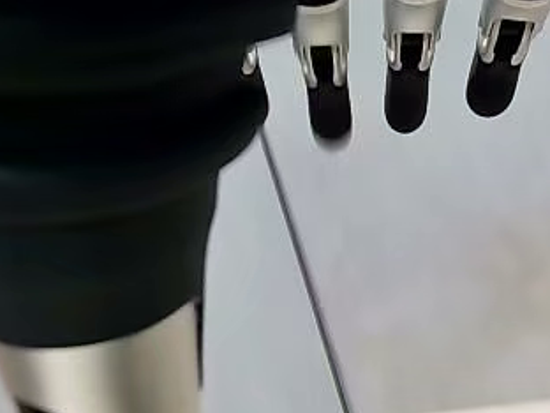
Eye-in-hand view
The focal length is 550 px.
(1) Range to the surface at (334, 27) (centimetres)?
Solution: Its depth is about 14.7cm.
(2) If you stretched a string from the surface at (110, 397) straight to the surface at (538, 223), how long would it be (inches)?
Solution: 14.7in or so.
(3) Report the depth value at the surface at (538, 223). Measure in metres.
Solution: Somewhere near 0.381m.
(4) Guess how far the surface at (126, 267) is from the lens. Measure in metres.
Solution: 0.067m, roughly.
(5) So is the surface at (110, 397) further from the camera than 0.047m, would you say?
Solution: yes
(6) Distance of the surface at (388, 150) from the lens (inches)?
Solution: It's about 17.9in away.
